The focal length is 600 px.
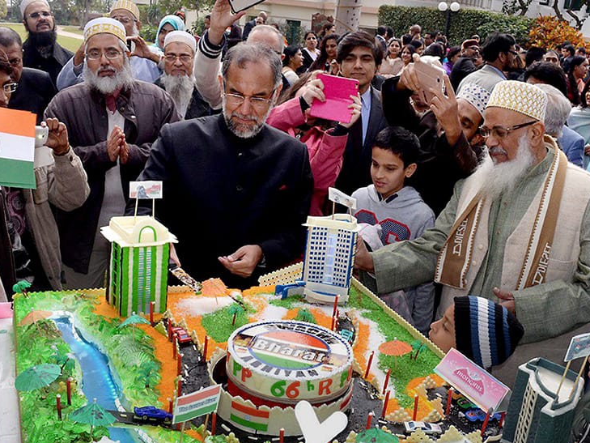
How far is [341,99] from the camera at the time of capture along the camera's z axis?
3638 millimetres

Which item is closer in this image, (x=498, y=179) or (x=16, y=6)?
(x=498, y=179)

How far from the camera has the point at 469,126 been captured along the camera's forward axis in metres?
3.65

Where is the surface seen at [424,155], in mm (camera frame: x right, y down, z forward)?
(758, -388, 3504)

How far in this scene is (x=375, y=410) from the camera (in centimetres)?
193

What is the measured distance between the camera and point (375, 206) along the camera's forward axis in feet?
11.5

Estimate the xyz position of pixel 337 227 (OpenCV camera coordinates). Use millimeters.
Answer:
(174, 27, 2471)

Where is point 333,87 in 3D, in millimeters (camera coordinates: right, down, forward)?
(230, -809, 3627)

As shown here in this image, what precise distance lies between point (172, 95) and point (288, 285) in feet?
11.2

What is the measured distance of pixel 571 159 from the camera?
17.2ft

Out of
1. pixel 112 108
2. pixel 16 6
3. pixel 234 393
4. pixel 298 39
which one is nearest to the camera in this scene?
pixel 234 393

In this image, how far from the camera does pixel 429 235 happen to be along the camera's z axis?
3.05 meters

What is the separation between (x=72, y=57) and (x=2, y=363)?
4741 mm

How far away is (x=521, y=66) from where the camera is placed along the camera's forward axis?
10.3 m

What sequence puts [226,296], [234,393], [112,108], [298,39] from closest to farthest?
[234,393]
[226,296]
[112,108]
[298,39]

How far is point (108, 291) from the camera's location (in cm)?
249

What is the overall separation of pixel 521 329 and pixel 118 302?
1591 millimetres

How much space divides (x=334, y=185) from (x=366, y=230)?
0.92 metres

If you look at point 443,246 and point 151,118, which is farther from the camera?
point 151,118

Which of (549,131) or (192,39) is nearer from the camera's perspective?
(549,131)

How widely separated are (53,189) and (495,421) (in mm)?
2675

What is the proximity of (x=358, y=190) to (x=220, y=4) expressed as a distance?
5.05ft

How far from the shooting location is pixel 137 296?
2353mm
